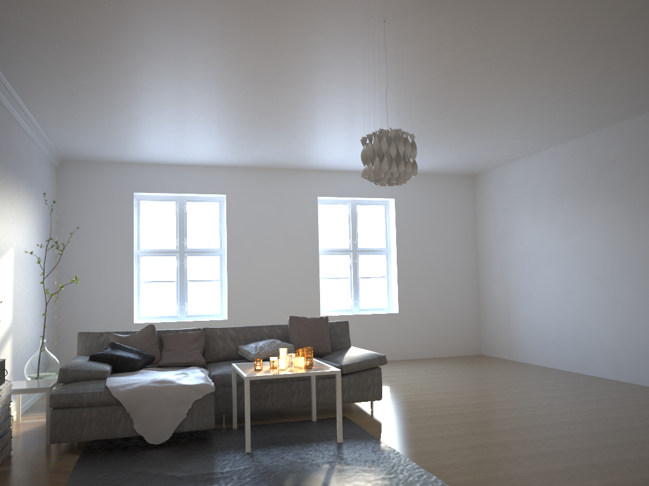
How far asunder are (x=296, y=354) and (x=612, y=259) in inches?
153

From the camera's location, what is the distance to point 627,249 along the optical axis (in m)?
5.96

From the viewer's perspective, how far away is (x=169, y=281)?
25.2ft

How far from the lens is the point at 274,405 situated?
15.1ft

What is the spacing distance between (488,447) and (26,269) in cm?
452

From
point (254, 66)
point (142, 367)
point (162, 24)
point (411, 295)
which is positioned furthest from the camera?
point (411, 295)

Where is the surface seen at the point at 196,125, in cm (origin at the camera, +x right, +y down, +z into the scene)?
(-131, -130, 579)

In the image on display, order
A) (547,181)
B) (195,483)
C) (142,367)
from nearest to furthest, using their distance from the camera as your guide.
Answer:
(195,483) → (142,367) → (547,181)

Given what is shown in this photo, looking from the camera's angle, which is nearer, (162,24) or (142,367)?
(162,24)

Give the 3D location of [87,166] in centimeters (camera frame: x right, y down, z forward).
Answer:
(-305, -110, 725)

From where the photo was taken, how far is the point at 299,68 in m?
4.34

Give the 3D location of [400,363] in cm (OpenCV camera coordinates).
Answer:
(106, 157, 788)

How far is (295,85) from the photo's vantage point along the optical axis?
15.5ft

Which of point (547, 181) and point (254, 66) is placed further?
point (547, 181)

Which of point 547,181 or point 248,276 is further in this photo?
point 248,276

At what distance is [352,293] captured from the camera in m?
8.38

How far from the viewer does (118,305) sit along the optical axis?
7.24m

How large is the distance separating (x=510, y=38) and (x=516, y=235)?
14.2 ft

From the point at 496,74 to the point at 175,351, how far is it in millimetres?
3627

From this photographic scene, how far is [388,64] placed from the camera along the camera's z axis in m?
4.33

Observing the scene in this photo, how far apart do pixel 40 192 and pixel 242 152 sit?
7.61ft

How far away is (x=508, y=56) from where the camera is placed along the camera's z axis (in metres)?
4.21

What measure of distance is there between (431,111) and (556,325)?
131 inches
